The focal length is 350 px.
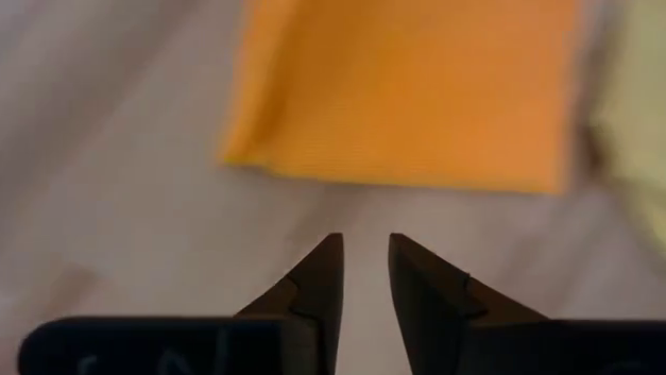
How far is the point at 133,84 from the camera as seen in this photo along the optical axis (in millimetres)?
168

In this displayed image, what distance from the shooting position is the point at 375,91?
0.181 metres

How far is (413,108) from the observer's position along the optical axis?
18.9 centimetres

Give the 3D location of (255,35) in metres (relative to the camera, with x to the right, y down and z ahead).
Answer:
(-0.037, -0.073, 0.165)

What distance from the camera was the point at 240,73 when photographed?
0.179 metres

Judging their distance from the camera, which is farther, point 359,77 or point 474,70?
point 474,70

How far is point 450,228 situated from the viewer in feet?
0.700

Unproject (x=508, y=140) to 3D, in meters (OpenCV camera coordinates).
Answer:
(0.110, -0.029, 0.213)

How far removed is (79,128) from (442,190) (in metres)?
0.196

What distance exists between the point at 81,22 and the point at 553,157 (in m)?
0.277

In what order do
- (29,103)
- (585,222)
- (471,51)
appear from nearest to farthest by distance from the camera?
(29,103) → (471,51) → (585,222)

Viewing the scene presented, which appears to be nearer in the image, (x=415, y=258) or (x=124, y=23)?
(x=415, y=258)

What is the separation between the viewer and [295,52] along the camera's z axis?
17.0 centimetres

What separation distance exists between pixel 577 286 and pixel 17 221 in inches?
13.23

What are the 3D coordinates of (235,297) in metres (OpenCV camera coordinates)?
(-0.053, 0.059, 0.185)

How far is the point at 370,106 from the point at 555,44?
0.143 m

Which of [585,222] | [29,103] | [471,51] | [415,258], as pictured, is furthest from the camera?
[585,222]

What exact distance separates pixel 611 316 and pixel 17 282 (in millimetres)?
371

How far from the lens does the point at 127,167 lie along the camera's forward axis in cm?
16.9

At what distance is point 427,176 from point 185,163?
0.424ft

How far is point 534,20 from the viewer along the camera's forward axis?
0.713ft

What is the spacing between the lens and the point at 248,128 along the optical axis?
6.54 inches

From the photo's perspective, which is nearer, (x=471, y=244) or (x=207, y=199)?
(x=207, y=199)
